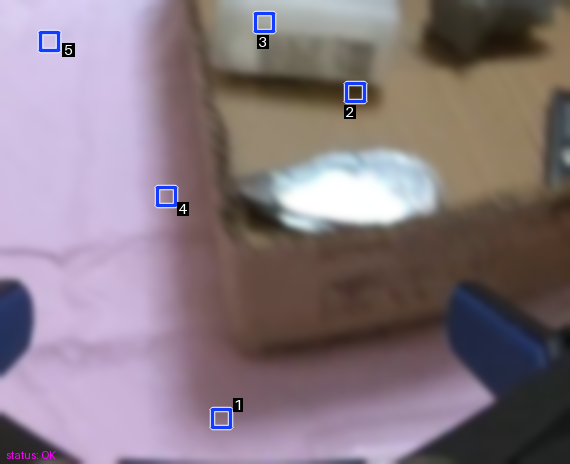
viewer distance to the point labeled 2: 0.297 m
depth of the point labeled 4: 0.278 m
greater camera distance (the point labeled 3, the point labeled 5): the point labeled 5
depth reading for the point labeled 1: 0.224 m
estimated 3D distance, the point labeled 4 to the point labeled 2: 0.101 m
